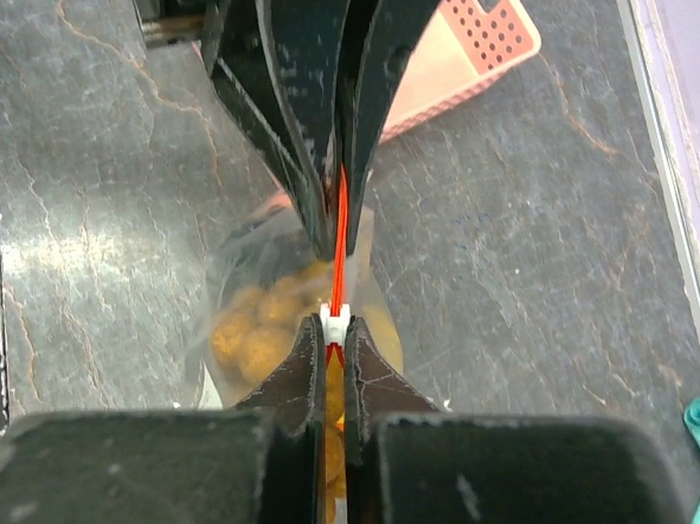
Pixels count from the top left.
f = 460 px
Question: Could you check which is nearer to the camera, the surface at (286, 402) or the surface at (680, 315)?
Answer: The surface at (286, 402)

Question: Estimate depth: the surface at (153, 39).
Answer: Around 14.6 centimetres

Question: Is the surface at (190, 419) further away from the camera than the surface at (676, 98)? Yes or no?
Answer: No

Question: what is distance of the surface at (129, 170) to the camera
Answer: Around 40.9 centimetres

Question: Please report the distance between the lens and the surface at (92, 398).
Answer: Around 37.0 centimetres

